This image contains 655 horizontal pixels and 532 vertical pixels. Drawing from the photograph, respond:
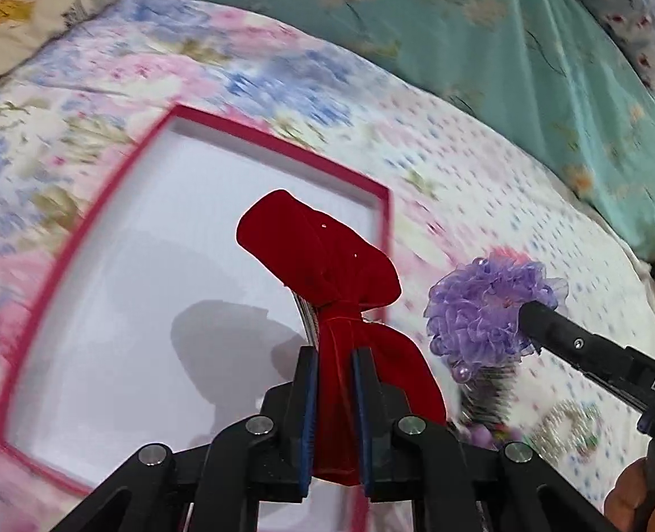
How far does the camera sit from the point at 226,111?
1.022ft

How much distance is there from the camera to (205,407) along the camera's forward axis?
186 millimetres

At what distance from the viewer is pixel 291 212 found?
156mm

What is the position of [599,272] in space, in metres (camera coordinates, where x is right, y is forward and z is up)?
(0.493, 0.497, -0.012)

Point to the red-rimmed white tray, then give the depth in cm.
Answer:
[123,213], 22.2 cm

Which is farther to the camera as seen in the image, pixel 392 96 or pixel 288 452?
pixel 392 96

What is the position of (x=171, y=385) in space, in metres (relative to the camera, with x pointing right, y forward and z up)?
(-0.091, 0.183, -0.070)

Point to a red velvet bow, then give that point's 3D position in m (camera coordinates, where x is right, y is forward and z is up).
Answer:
(327, 263), at (0.000, 0.149, 0.001)

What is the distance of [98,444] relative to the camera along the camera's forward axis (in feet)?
0.477

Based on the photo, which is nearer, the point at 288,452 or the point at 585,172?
the point at 288,452

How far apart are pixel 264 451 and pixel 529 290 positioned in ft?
0.526

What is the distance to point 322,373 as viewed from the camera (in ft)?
0.392

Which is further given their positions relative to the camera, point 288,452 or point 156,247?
point 156,247

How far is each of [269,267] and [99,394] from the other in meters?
0.128

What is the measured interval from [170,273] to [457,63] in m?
0.466

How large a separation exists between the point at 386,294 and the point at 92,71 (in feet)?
1.241

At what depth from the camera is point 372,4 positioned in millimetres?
362

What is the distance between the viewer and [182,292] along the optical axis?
215mm

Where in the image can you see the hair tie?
[481,310]

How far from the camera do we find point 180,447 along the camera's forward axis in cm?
16.7
